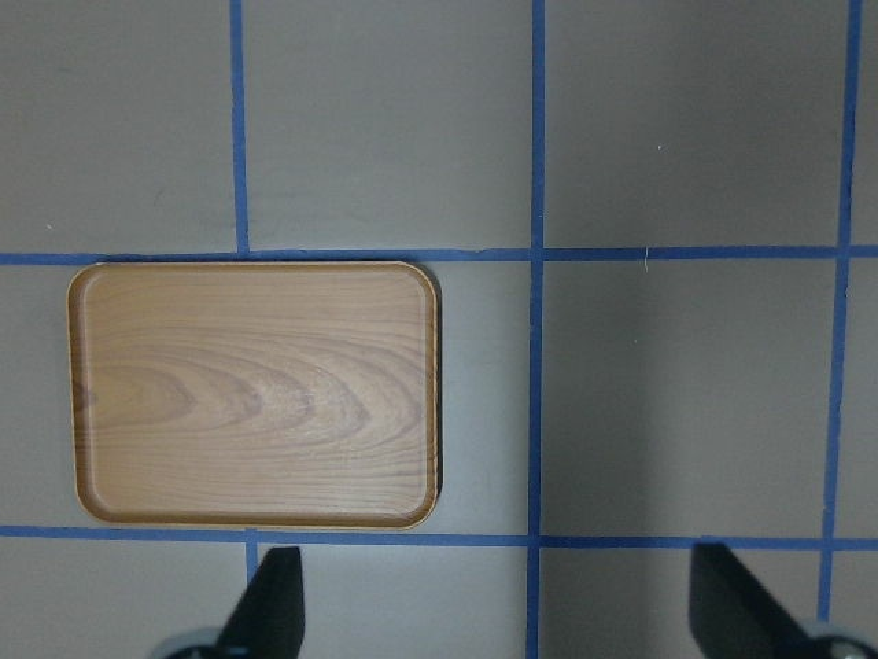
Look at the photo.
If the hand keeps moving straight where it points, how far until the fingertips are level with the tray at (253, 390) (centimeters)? 37.3
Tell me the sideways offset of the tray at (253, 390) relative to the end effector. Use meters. left by 0.172
